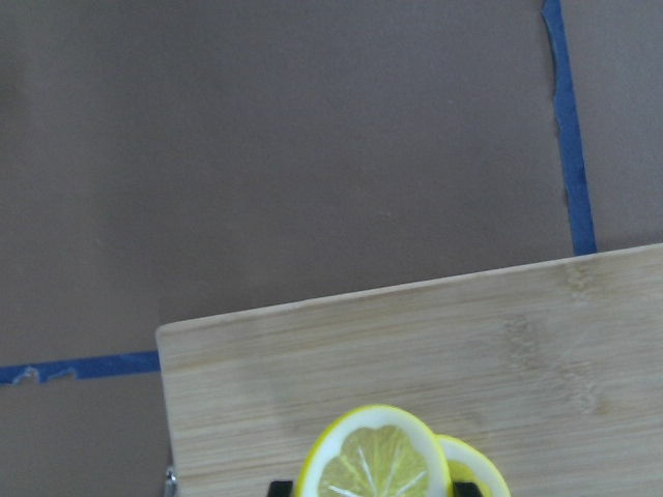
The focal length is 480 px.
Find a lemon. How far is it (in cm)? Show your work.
Position in the image: (376, 452)
Edge pixels: (311, 450), (442, 450)
Size in the image = 442 − 311 = 131 px
Actual size ≈ 3.9 cm
Depth = focal length × actual size / size in the image = 480 × 3.9 / 131 = 14.3 cm
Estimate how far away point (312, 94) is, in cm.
23.5
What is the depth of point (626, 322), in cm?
20.9
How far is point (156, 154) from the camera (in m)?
0.24
